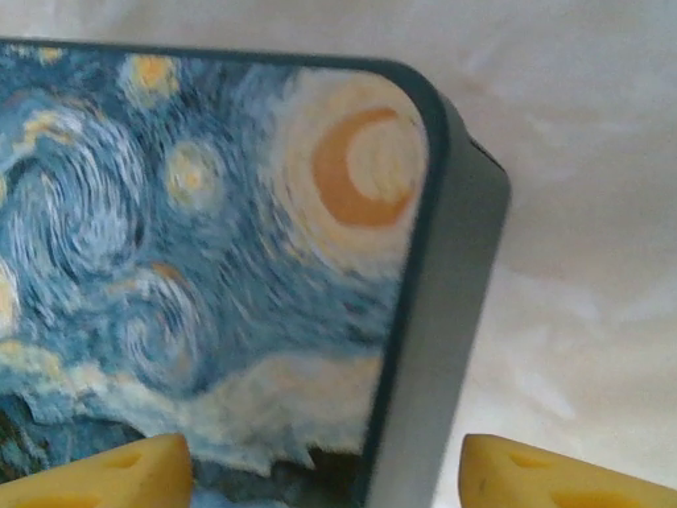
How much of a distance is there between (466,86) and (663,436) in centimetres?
10.7

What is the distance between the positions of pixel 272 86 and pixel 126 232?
0.149ft

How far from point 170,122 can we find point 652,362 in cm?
12.8

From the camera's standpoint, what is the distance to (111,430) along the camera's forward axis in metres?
0.11

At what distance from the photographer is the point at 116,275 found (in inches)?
4.39

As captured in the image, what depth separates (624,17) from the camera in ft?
0.44

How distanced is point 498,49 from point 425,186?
0.09 metres

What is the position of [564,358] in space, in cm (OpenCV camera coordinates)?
(6.1, 2.8, 14.1)

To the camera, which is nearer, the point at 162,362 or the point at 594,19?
the point at 162,362

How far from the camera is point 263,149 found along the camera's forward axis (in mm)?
94

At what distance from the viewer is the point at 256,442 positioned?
0.10 m

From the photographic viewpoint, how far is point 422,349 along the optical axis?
96 millimetres

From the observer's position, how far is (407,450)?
10.5 centimetres

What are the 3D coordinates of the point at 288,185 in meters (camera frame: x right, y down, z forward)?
(-0.009, -0.012, 0.092)

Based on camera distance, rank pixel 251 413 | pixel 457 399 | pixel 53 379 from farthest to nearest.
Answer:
pixel 457 399
pixel 53 379
pixel 251 413

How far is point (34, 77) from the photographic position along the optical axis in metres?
0.12

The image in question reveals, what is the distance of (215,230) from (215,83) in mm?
28

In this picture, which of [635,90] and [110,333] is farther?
[635,90]

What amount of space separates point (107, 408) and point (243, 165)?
2.52 inches

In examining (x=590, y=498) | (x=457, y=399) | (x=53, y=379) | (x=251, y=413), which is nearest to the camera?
(x=590, y=498)

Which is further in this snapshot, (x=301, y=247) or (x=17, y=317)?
(x=17, y=317)

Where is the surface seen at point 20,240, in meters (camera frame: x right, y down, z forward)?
(-0.080, -0.003, 0.128)

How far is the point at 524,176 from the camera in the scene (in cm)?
14.6
